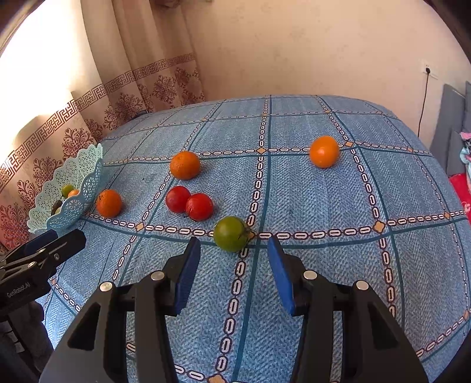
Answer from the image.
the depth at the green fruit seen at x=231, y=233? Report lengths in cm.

~13.8cm.

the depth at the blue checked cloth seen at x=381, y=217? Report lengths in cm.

~13.0cm.

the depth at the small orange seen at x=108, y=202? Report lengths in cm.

~19.2cm.

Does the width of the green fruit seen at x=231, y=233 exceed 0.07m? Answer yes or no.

No.

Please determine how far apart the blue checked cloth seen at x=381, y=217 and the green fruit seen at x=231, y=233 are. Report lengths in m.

~0.144m.

